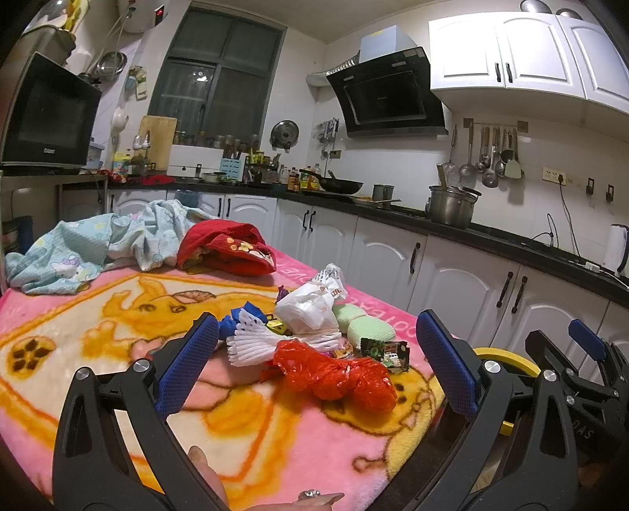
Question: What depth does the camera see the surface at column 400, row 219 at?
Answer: 95.7cm

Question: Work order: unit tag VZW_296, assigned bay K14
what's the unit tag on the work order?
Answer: The unit tag is VZW_296.

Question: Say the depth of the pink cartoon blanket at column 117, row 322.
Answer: 25.4cm

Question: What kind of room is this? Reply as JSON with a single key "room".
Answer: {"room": "kitchen"}

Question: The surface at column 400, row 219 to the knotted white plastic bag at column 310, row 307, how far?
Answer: 78.8cm

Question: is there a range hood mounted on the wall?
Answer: Yes, a black range hood is mounted on the back wall.

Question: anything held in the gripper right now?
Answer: No, the gripper jaws are open and not holding anything.

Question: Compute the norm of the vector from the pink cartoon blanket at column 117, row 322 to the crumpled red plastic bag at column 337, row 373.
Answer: 31.2cm

